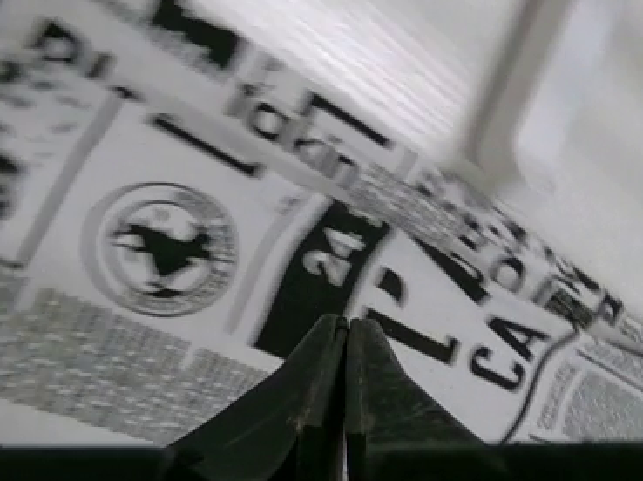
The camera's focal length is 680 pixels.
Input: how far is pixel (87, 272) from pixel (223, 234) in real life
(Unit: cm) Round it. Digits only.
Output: 5
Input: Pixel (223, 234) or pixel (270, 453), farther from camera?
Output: pixel (223, 234)
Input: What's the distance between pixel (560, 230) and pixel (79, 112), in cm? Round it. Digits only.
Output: 22
